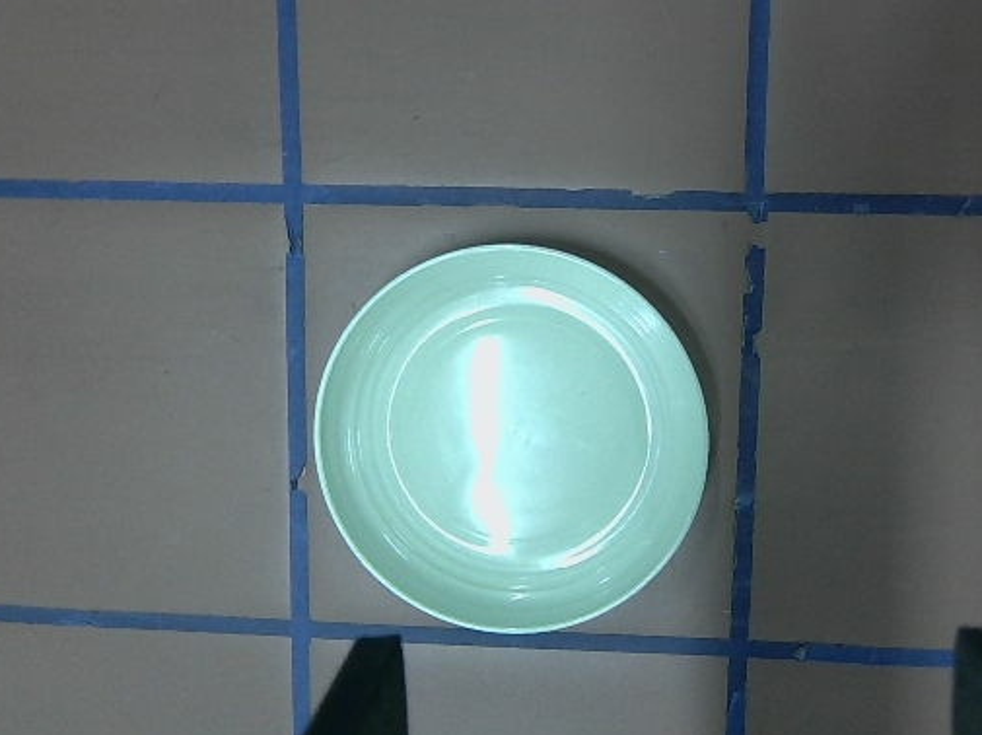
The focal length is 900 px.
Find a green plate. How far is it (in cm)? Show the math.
Location: (510, 436)
Edges: (480, 246), (544, 631)
Apparent size = √((544 - 480)² + (631 - 246)²) = 390 px
Actual size ≈ 20.9 cm
Distance = focal length · actual size / apparent size = 900 · 20.9 / 390 = 48.2 cm
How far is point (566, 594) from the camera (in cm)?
48.7
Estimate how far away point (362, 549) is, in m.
0.482
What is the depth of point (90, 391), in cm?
49.6
